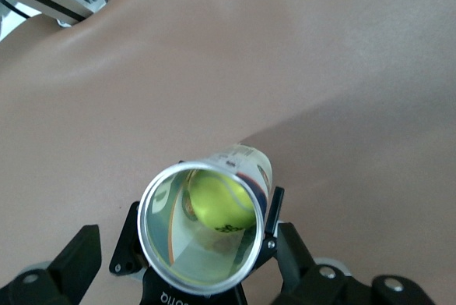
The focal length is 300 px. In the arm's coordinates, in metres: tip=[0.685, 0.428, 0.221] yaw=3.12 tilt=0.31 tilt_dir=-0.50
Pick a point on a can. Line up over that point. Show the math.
Can: at (202, 257)
Where the gripper would land: (205, 212)
Gap right in the image ≈ 0.001 m
Gap up in the image ≈ -0.026 m
Image right, in the arm's axes = (cos(yaw), sin(yaw)) = (cos(3.12), sin(3.12)) = (-1.000, 0.022)
Image up, in the arm's axes = (-sin(yaw), cos(yaw)) = (-0.022, -1.000)
Move = gap right * image right + gap up * image up = 0.001 * (-1.000, 0.022) + (-0.026) * (-0.022, -1.000) = (0.000, 0.026) m
Goal = tip + move = (0.685, 0.428) + (0.000, 0.026) = (0.685, 0.454) m
Distance to move = sqrt(0.000^2 + 0.026^2) = 0.026 m
Lined up to begin with (within 0.02 m)? 0.026 >= 0.02, so no
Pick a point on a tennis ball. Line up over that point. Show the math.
Tennis ball: at (221, 203)
Where the gripper would land: (205, 212)
Gap right in the image ≈ 0.011 m
Gap up in the image ≈ 0.005 m
Image right, in the arm's axes = (cos(yaw), sin(yaw)) = (cos(3.12), sin(3.12)) = (-1.000, 0.022)
Image up, in the arm's axes = (-sin(yaw), cos(yaw)) = (-0.022, -1.000)
Move = gap right * image right + gap up * image up = 0.011 * (-1.000, 0.022) + 0.005 * (-0.022, -1.000) = (-0.011, -0.005) m
Goal = tip + move = (0.685, 0.428) + (-0.011, -0.005) = (0.674, 0.423) m
Distance to move = sqrt((-0.011)^2 + (-0.005)^2) = 0.012 m
Lined up to begin with (within 0.02 m)? 0.012 < 0.02, so yes
